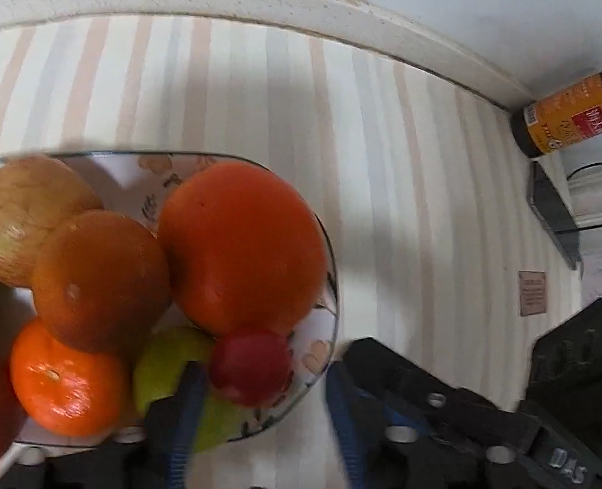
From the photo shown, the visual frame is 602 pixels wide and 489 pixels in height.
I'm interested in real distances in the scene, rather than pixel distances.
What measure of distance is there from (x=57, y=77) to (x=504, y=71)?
436mm

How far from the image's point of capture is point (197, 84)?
21.6 cm

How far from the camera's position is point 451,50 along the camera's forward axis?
0.919ft

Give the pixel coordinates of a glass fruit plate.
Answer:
[326, 346]

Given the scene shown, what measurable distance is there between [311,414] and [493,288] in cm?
21.7

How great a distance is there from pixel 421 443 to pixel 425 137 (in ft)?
0.918

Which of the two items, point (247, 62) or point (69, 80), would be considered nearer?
point (69, 80)

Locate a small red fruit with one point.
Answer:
[252, 366]

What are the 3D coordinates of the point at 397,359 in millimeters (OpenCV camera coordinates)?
(37, 42, 121)

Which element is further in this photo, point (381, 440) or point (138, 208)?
point (138, 208)

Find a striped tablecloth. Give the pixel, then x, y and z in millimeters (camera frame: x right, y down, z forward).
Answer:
[400, 178], at (82, -54, 269)

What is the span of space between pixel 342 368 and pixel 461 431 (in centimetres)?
4.8

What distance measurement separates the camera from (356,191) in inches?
9.83

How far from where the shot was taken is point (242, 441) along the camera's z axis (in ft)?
0.622

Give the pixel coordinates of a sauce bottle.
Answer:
(589,114)

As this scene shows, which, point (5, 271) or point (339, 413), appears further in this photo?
point (5, 271)

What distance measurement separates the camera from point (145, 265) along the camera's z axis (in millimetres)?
110

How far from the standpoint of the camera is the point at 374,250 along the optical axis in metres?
0.248

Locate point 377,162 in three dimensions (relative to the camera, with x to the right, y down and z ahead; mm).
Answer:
(61, -65, 262)

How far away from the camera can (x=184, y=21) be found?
0.219 metres

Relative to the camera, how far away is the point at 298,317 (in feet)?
0.487
